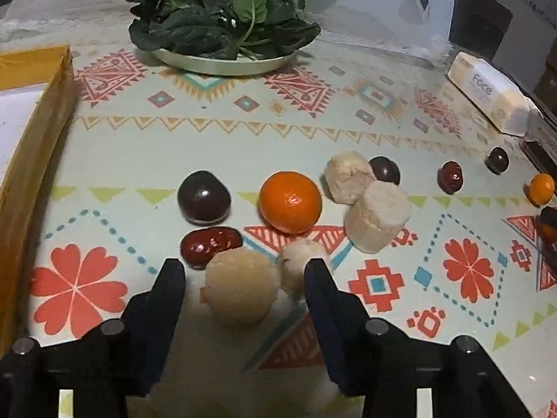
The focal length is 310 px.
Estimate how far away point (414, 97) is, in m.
0.336
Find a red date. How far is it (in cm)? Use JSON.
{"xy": [201, 245], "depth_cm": 14.4}
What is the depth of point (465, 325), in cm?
14.6
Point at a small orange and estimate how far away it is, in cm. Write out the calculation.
Pixel: (288, 196)
Edges: (261, 187), (319, 216)
Size in pixels = √((319 − 261)² + (216 − 187)²) = 65 px
Actual size ≈ 3.5 cm
Distance = focal length × actual size ÷ size in pixels = 310 × 3.5 ÷ 65 = 16.7 cm
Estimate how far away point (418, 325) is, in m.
0.146
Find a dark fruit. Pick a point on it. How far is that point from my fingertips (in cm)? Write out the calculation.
Where the fingertips would meet: pixel (244, 266), depth ≈ 13.1 cm
Dark fruit: pixel (203, 199), depth ≈ 16.0 cm
Forward = object depth − fingertip depth = 16.0 − 13.1 = 2.9 cm
Right of the fingertips ≈ -2.1 cm
Down from the fingertips ≈ -2.7 cm
Total distance = √(forward² + right² + down²) = √(2.9² + (-2.1)² + (-2.7)²) = 4.5 cm
